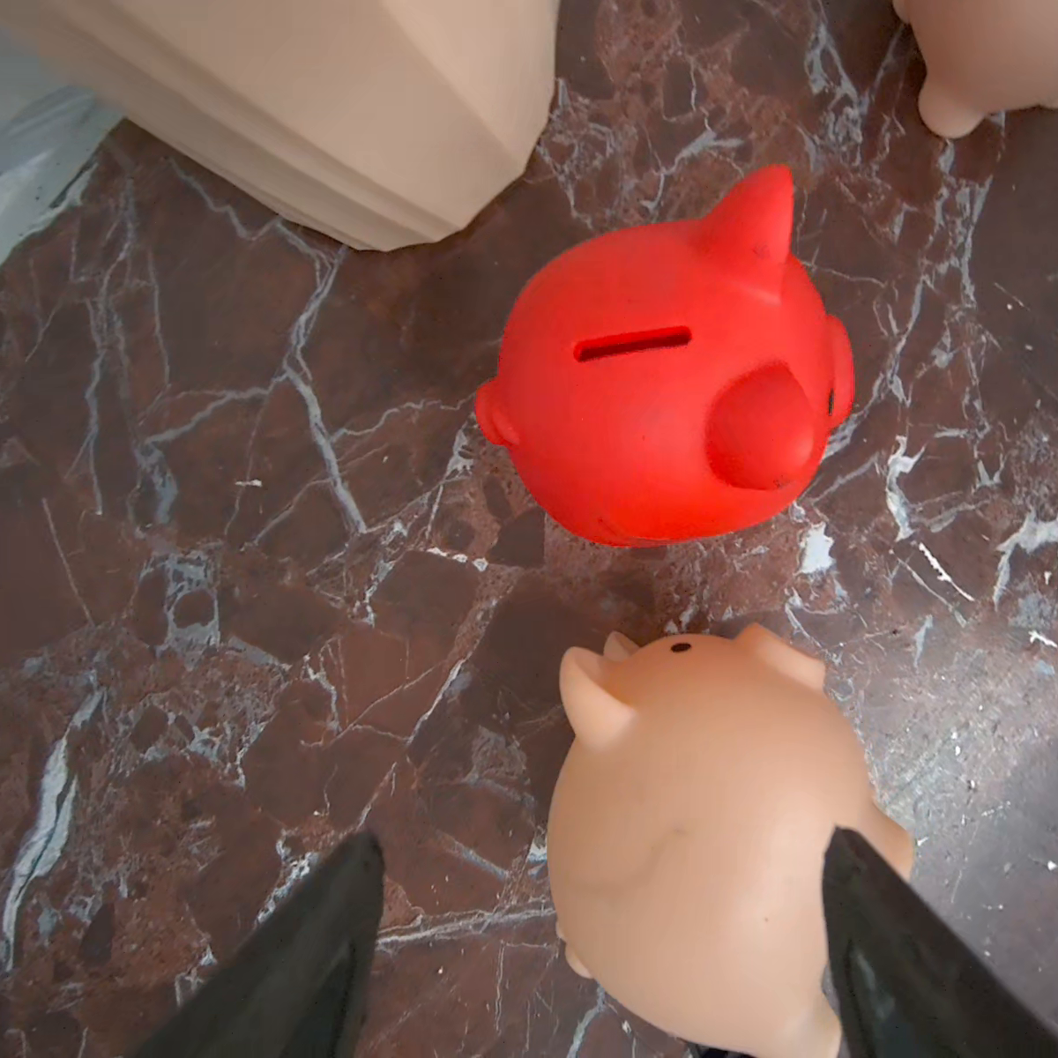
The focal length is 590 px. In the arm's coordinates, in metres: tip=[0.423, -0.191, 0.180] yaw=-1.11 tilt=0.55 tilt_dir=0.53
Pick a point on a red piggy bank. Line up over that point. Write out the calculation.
Red piggy bank: pixel (665, 402)
Going straight down, the gripper lands at: (613, 728)
Error right in the image: about 0.016 m
Error up in the image: about 0.088 m
Image right, in the arm's axes = (cos(yaw), sin(yaw)) = (cos(-1.11), sin(-1.11)) = (0.445, -0.896)
Image up, in the arm's axes = (-sin(yaw), cos(yaw)) = (0.896, 0.445)
Move = error right * image right + error up * image up = 0.016 * (0.445, -0.896) + 0.088 * (0.896, 0.445) = (0.086, 0.025) m
Goal = tip + move = (0.423, -0.191) + (0.086, 0.025) = (0.509, -0.166) m
Length of the move = sqrt(0.086^2 + 0.025^2) = 0.090 m
Lined up already (within 0.02 m)? 0.090 >= 0.02, so no
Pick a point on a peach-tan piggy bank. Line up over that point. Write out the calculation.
Peach-tan piggy bank: pixel (711, 780)
Going straight down, the gripper lands at: (613, 728)
Error right in the image: about 0.028 m
Error up in the image: about -0.009 m
Image right, in the arm's axes = (cos(yaw), sin(yaw)) = (cos(-1.11), sin(-1.11)) = (0.445, -0.896)
Image up, in the arm's axes = (-sin(yaw), cos(yaw)) = (0.896, 0.445)
Move = error right * image right + error up * image up = 0.028 * (0.445, -0.896) + (-0.009) * (0.896, 0.445) = (0.004, -0.029) m
Goal = tip + move = (0.423, -0.191) + (0.004, -0.029) = (0.427, -0.220) m
Length of the move = sqrt(0.004^2 + (-0.029)^2) = 0.029 m
Lined up already (within 0.02 m)? 0.029 >= 0.02, so no
